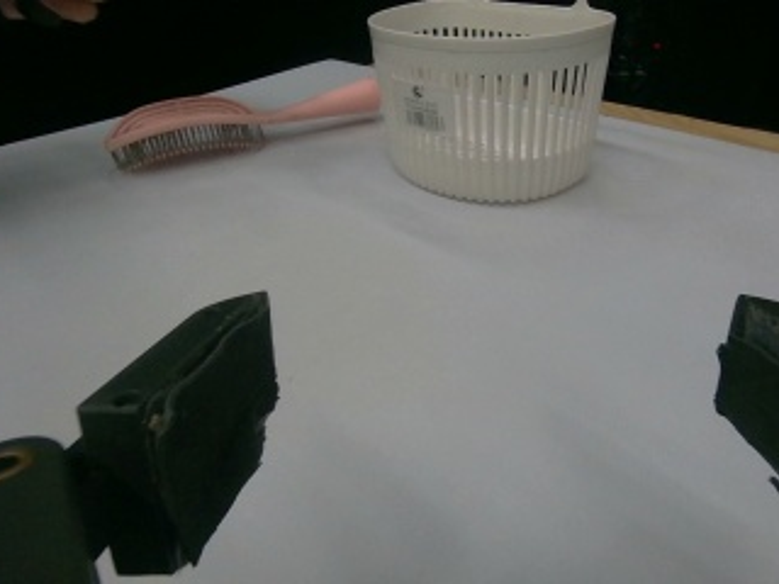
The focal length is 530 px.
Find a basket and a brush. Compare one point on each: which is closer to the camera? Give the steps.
Basket: at (485, 120), depth ~ 30.6 cm
Brush: at (183, 130), depth ~ 43.5 cm
Comparison: 30.6 < 43.5
Closer to the camera: basket
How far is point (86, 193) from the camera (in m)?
0.392
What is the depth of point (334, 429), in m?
0.204
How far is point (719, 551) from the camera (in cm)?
15.9
